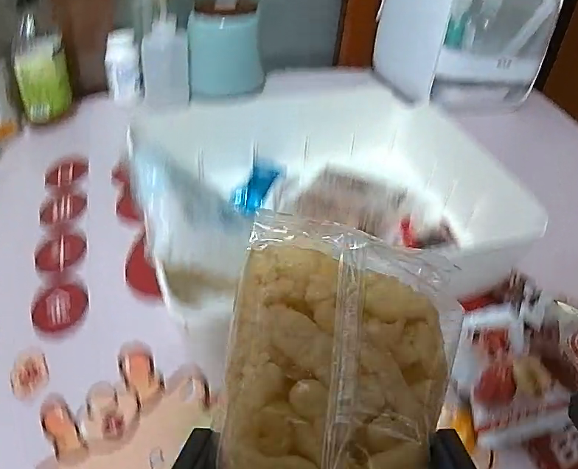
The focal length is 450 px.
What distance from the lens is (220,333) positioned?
0.269 meters

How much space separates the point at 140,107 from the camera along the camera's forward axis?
1.976ft

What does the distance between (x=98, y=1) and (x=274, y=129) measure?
36.9 centimetres

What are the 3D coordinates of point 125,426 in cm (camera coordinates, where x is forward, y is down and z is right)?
(28.2, 12.9, -11.6)

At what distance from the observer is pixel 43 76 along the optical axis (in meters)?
0.508

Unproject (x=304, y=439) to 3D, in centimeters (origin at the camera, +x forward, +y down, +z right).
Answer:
(9.2, 4.5, 0.3)

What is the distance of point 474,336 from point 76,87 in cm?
65.6

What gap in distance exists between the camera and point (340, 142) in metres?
0.515

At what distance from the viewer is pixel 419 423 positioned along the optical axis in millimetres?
99

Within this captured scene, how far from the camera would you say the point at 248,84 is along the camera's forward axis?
61.6 centimetres

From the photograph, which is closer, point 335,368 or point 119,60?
point 335,368

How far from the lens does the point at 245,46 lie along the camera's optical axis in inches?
22.57

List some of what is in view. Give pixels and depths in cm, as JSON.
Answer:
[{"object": "white bin", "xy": [498, 201], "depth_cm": 39.7}]

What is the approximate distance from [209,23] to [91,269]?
1.154 ft

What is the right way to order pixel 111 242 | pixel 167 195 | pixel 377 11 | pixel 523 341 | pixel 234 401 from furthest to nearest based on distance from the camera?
pixel 377 11 → pixel 111 242 → pixel 523 341 → pixel 167 195 → pixel 234 401

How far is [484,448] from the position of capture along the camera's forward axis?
0.928 feet

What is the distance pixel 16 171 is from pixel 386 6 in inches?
21.85

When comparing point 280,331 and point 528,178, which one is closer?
point 280,331
